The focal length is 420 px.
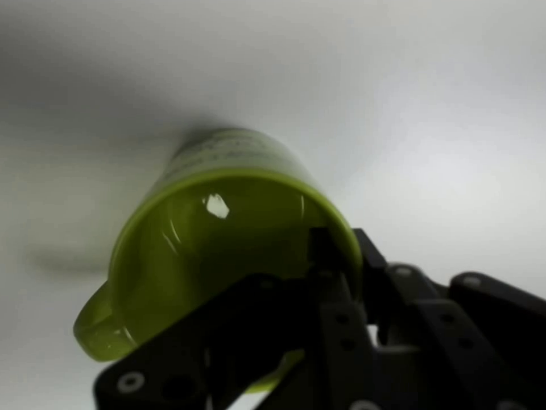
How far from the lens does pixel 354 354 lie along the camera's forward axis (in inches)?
3.40

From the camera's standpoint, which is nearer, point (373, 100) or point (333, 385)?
point (333, 385)

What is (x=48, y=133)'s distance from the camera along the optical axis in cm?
20.9

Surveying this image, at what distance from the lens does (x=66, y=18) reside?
0.193 m

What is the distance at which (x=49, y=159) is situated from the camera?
0.700 feet

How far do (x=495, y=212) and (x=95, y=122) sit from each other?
22.9 centimetres

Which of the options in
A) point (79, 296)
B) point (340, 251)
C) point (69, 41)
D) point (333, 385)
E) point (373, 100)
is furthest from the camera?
point (79, 296)

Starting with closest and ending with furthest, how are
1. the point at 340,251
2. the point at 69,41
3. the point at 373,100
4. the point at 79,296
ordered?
the point at 340,251
the point at 69,41
the point at 373,100
the point at 79,296

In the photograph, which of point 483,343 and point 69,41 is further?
point 69,41

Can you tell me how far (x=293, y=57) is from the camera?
209 mm

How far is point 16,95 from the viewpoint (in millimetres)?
202

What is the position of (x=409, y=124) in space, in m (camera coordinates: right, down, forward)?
(0.074, -0.043, 0.227)

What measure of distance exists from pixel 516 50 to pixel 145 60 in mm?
189

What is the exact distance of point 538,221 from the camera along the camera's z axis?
254 mm

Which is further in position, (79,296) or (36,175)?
(79,296)

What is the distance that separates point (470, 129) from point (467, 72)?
3.1 cm

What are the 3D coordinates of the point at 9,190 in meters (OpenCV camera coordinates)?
(-0.138, -0.008, 0.216)

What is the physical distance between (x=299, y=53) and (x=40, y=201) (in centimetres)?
15.6

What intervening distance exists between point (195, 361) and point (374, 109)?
17.1 cm

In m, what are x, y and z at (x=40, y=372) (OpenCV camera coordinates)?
(-0.144, 0.103, 0.254)

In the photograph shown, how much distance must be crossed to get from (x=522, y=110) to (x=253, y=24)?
15.2 centimetres

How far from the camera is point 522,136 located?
0.771 ft

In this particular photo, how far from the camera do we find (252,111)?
0.216 metres
